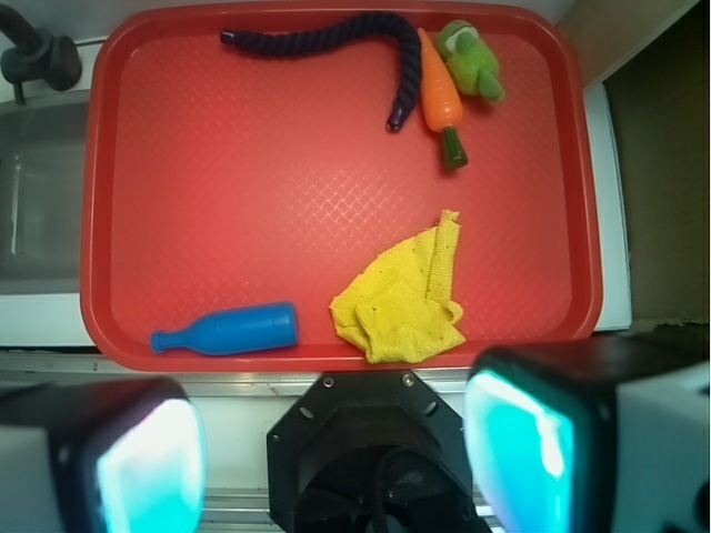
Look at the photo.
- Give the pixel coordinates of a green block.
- not in the image
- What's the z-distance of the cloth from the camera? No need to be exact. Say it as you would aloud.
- twenty-eight centimetres
